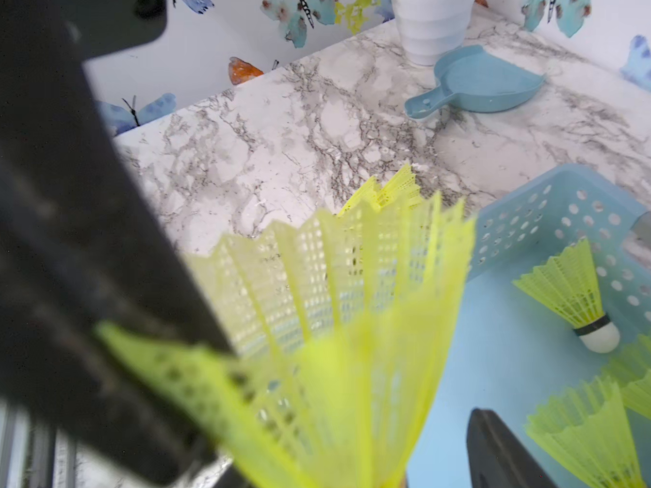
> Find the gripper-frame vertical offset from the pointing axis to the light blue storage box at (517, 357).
Down: 10.4 centimeters
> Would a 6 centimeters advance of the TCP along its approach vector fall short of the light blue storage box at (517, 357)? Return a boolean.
True
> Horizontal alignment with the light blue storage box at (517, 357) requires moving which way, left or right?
right
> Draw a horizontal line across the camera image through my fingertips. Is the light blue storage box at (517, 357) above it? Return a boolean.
True
